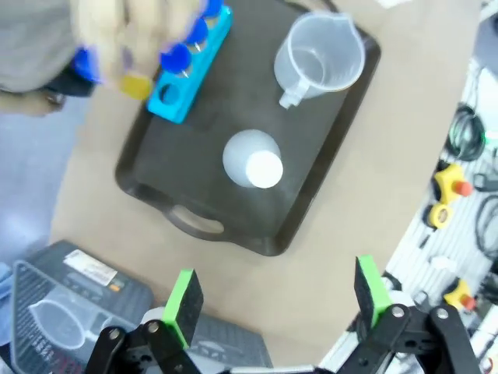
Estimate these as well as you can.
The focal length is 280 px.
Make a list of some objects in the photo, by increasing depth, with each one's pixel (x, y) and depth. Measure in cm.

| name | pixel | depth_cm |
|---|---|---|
| tube with blue cap | [177, 61] | 27.8 |
| tube with blue cap | [197, 40] | 28.0 |
| white plastic bottle | [251, 158] | 28.7 |
| gray plastic crate | [63, 298] | 33.8 |
| blue tube rack | [172, 97] | 34.7 |
| clear plastic measuring cup | [65, 318] | 38.1 |
| clear plastic measuring cup | [322, 52] | 39.0 |
| black plastic tray | [176, 169] | 41.5 |
| black cable coil | [466, 137] | 59.4 |
| yellow tape roll | [440, 216] | 60.0 |
| black cable coil | [487, 212] | 65.9 |

